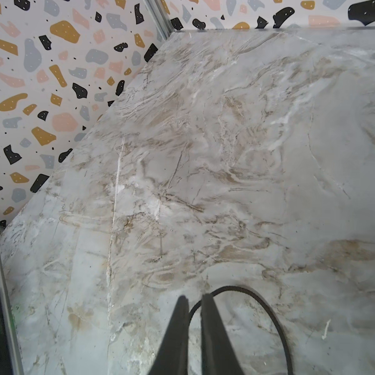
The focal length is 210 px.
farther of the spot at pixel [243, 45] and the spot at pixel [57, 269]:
spot at pixel [243, 45]
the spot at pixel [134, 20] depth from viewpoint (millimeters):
615
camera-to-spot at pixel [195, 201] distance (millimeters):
318
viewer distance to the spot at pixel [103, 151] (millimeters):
497
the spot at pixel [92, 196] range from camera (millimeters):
439
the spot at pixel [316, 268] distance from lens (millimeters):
213
